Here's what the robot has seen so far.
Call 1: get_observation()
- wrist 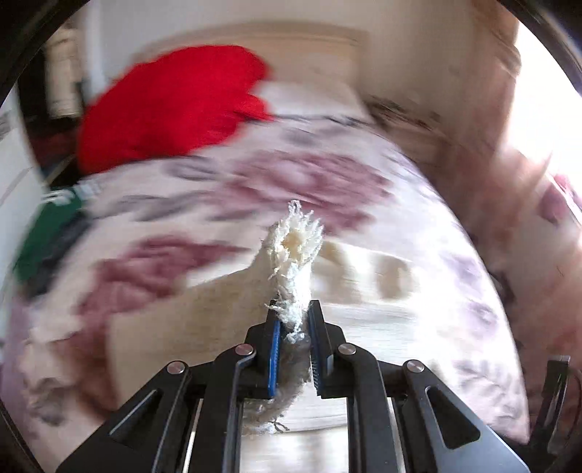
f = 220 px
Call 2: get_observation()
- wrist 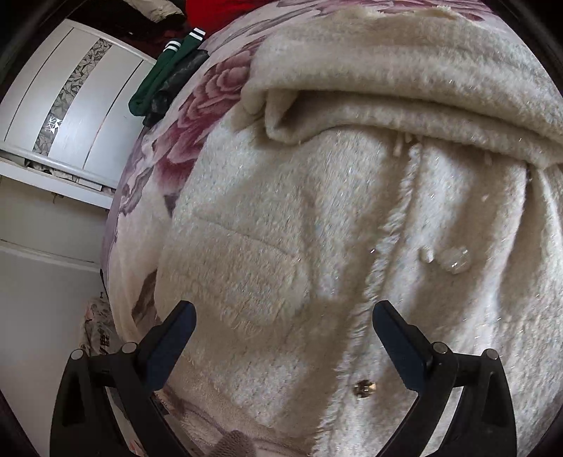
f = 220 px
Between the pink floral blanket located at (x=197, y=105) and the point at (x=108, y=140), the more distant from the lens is the point at (x=108, y=140).
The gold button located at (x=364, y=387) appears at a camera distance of 0.11 m.
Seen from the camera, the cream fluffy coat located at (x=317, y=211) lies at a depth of 0.15 m.
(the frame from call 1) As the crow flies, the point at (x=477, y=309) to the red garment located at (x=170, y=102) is 1.17 m.
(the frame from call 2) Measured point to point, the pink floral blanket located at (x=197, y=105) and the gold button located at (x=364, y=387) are 0.49 m apart.
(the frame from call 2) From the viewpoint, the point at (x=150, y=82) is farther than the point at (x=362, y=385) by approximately 0.34 m.
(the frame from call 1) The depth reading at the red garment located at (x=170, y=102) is 0.64 m.
